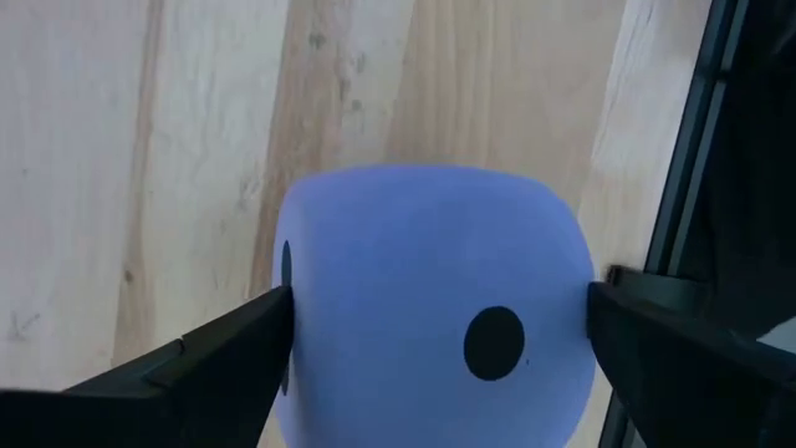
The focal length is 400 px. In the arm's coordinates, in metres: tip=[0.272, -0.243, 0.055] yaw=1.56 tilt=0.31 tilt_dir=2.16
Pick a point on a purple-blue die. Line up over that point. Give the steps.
Purple-blue die: at (423, 249)
Going straight down, the gripper lands at: (438, 298)
Offset right in the image ≈ -0.008 m
Offset up in the image ≈ 0.017 m
Image right, in the arm's axes = (cos(yaw), sin(yaw)) = (cos(1.56), sin(1.56)) = (0.011, 1.000)
Image up, in the arm's axes = (-sin(yaw), cos(yaw)) = (-1.000, 0.011)
Move = offset right * image right + offset up * image up = -0.008 * (0.011, 1.000) + 0.017 * (-1.000, 0.011) = (-0.017, -0.008) m
Target = tip + move = (0.272, -0.243) + (-0.017, -0.008) = (0.255, -0.251) m
Length of the move = sqrt((-0.017)^2 + (-0.008)^2) = 0.019 m
Already lined up (within 0.02 m)? 0.019 < 0.02, so yes
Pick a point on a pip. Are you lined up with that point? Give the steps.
Pip: at (494, 344)
Going straight down, the gripper lands at: (438, 298)
Offset right in the image ≈ 0.008 m
Offset up in the image ≈ -0.006 m
Image right, in the arm's axes = (cos(yaw), sin(yaw)) = (cos(1.56), sin(1.56)) = (0.011, 1.000)
Image up, in the arm's axes = (-sin(yaw), cos(yaw)) = (-1.000, 0.011)
Move = offset right * image right + offset up * image up = 0.008 * (0.011, 1.000) + (-0.006) * (-1.000, 0.011) = (0.006, 0.008) m
Target = tip + move = (0.272, -0.243) + (0.006, 0.008) = (0.278, -0.235) m
Length of the move = sqrt(0.006^2 + 0.008^2) = 0.010 m
Lined up (within 0.02 m)? 0.010 < 0.02, so yes
